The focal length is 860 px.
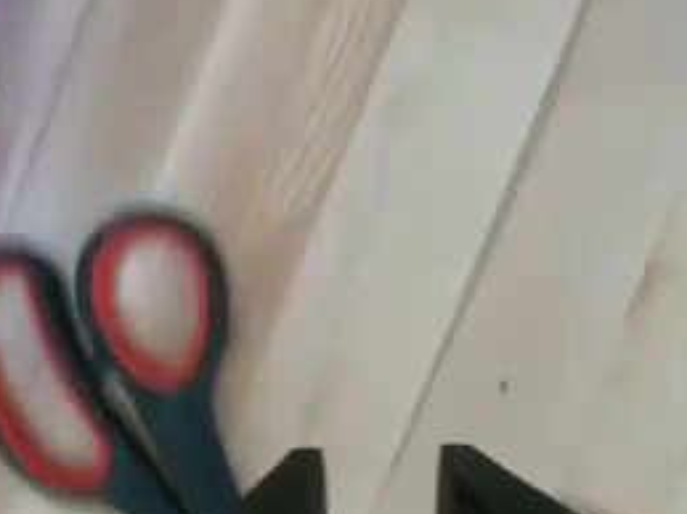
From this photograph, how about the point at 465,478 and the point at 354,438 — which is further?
the point at 354,438

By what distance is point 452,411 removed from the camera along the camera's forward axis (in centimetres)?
23.2

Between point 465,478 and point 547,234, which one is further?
point 547,234

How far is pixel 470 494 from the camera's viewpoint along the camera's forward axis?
0.291 feet

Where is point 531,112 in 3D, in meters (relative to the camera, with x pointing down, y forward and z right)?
(-0.038, 0.237, 0.050)

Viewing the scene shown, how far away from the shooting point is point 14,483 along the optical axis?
22.4 centimetres

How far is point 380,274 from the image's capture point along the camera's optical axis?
23.3cm

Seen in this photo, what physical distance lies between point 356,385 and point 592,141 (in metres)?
0.09

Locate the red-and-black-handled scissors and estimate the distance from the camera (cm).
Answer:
[94,340], 22.7 cm

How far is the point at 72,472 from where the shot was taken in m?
0.23

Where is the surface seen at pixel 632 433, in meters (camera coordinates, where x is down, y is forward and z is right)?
(0.049, 0.235, 0.079)

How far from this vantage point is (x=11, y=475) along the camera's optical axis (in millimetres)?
224

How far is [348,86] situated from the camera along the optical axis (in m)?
0.23

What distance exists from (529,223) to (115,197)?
111 millimetres

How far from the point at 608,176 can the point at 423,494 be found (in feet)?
0.33

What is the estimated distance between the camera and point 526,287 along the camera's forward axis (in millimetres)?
235

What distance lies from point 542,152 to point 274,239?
7.6 cm
